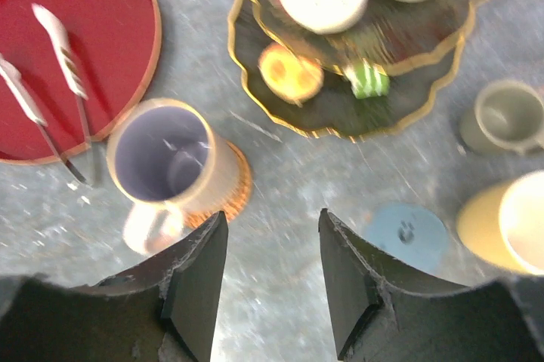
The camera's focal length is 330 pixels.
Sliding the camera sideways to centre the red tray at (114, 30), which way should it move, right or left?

left

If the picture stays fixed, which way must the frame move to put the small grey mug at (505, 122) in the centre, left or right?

right

